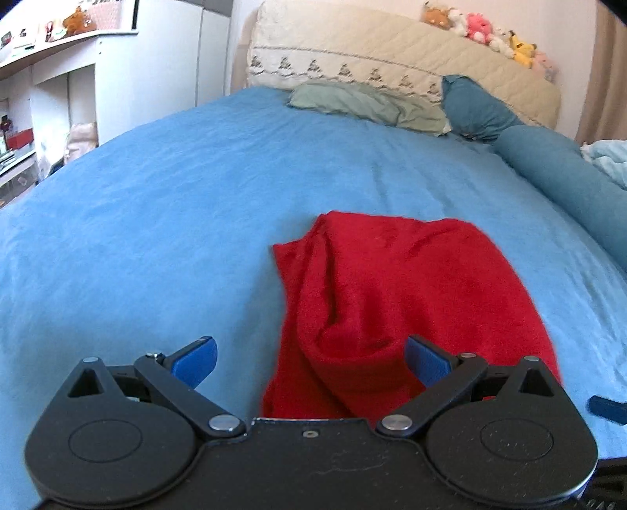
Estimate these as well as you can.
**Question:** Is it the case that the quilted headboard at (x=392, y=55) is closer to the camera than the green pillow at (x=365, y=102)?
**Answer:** no

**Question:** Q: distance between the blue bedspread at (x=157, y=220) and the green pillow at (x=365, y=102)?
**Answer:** 972 millimetres

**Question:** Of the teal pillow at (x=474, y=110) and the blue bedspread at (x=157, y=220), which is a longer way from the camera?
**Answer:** the teal pillow

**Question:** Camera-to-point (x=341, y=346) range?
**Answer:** 174 millimetres

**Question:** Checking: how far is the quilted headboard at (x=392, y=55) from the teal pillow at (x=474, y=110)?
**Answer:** 501 millimetres

